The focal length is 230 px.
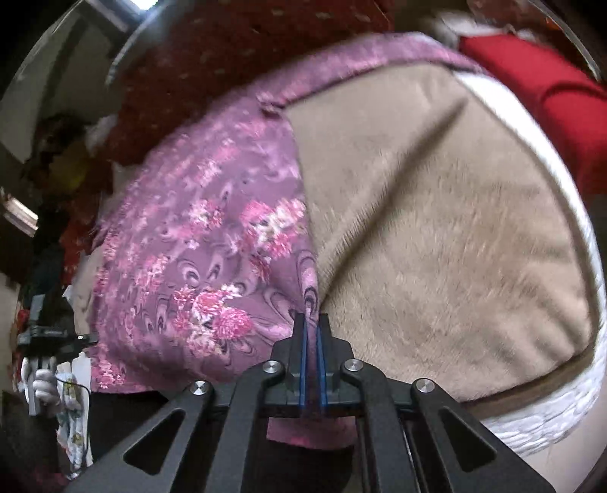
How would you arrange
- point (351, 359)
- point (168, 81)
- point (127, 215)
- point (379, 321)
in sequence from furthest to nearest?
point (168, 81) → point (127, 215) → point (379, 321) → point (351, 359)

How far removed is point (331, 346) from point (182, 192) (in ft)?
0.819

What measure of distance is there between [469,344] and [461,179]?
0.096 meters

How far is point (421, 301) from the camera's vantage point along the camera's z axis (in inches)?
4.35

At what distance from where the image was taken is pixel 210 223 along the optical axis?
0.637ft

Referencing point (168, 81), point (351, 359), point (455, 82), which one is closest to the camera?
point (351, 359)

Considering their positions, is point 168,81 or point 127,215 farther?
point 168,81

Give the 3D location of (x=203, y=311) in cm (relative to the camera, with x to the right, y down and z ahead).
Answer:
(-7.4, 3.8, 14.9)

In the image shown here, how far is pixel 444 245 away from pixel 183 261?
0.201 meters

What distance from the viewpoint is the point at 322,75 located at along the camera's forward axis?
0.231 metres

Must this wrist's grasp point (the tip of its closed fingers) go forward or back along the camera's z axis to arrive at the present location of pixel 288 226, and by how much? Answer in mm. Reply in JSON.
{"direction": "forward", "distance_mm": 23}

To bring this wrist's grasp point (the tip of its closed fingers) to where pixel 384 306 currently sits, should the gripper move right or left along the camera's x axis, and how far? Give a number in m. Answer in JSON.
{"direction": "right", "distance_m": 0.039}

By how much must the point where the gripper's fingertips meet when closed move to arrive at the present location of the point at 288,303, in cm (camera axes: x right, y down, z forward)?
(-1.3, -1.0, 0.3)

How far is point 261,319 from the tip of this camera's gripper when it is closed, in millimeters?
28

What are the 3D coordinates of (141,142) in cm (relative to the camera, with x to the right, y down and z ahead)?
(-58.4, -40.1, 58.8)

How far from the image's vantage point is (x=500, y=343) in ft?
0.269

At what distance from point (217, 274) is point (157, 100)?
678 mm

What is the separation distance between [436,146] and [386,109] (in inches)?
2.49

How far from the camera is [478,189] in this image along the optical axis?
0.107m

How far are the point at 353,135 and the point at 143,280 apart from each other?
24.7 cm

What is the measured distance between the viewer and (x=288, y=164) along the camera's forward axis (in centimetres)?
18.3

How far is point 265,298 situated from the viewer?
0.458 ft

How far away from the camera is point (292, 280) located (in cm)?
13.4

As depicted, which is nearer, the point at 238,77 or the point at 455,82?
the point at 455,82

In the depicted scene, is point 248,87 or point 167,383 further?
point 248,87

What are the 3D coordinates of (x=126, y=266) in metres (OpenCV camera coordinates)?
(-0.243, 0.011, 0.244)

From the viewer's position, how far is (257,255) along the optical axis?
0.155 m
